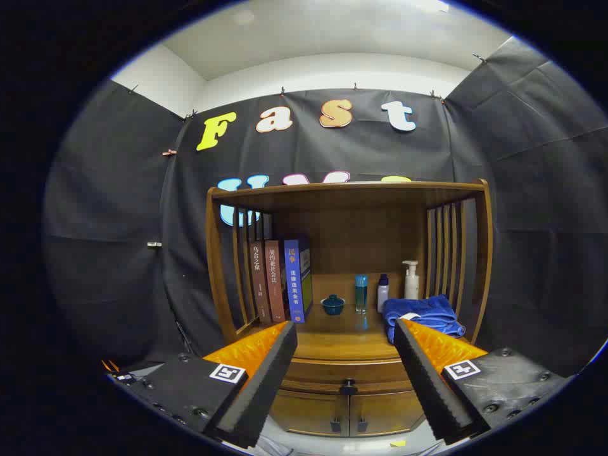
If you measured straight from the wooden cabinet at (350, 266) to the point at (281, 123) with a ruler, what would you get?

1064 millimetres

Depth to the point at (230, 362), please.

79 millimetres

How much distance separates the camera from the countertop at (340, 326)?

494 millimetres

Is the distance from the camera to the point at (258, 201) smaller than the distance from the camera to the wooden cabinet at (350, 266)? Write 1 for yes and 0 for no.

1

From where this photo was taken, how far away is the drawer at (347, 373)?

303 millimetres

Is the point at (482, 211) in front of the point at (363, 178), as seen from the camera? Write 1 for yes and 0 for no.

1

